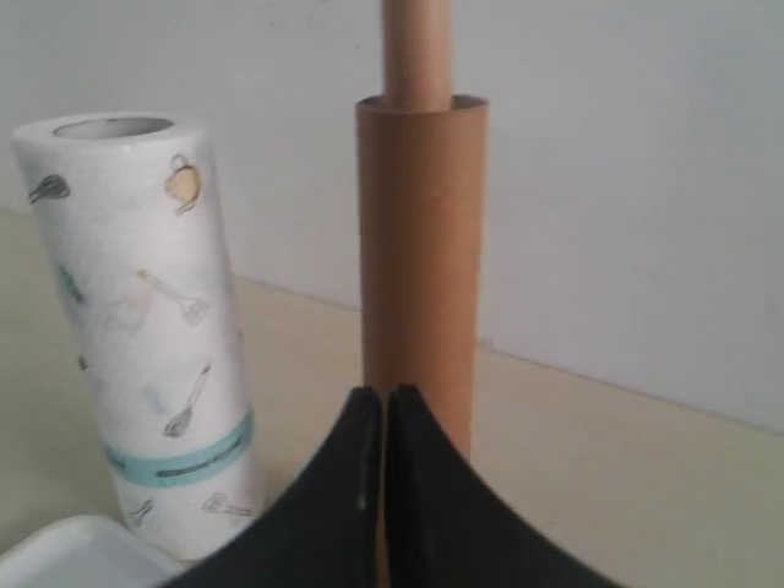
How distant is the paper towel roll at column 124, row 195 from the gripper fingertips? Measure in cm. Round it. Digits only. 18
